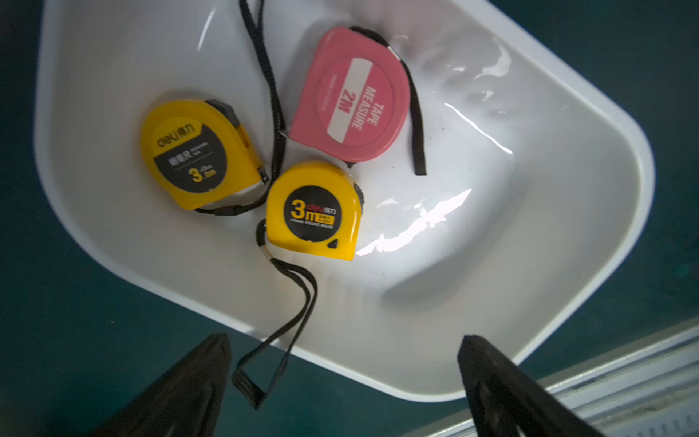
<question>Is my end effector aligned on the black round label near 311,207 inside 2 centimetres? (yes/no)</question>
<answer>No.</answer>
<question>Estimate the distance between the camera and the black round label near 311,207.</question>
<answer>About 14.2 centimetres.</answer>
